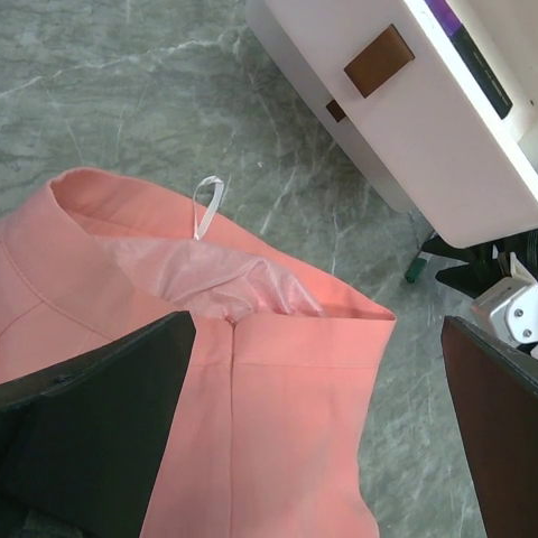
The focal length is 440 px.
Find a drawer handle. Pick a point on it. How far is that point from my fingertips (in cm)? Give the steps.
Where the fingertips would meet: at (316, 324), depth: about 14.9 cm
Drawer handle: at (388, 53), depth: about 22.6 cm
Ahead = object depth - fingertip depth = 22.6 - 14.9 = 7.7 cm
Right of the fingertips: about 3.4 cm
Down from the fingertips: about -13.1 cm
Straight-line distance = sqrt(ahead^2 + right^2 + down^2) = sqrt(7.7^2 + 3.4^2 + (-13.1)^2) = 15.6 cm
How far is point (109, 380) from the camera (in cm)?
9.6
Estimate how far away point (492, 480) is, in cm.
10.3
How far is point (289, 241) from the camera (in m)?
0.404
